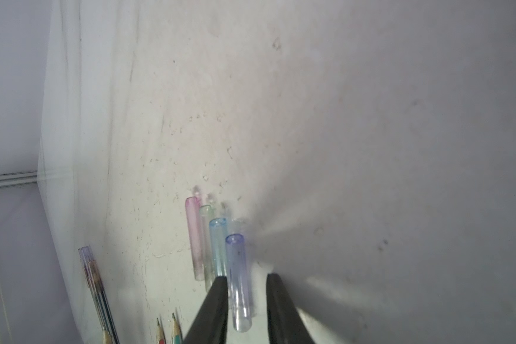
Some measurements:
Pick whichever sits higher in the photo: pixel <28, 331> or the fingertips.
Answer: The fingertips
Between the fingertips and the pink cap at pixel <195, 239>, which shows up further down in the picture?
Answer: The fingertips
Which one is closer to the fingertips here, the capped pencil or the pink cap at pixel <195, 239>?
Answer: The pink cap
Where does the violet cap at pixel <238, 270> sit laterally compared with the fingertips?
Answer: 0.4cm to the left
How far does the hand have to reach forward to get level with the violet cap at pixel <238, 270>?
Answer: 1.0cm
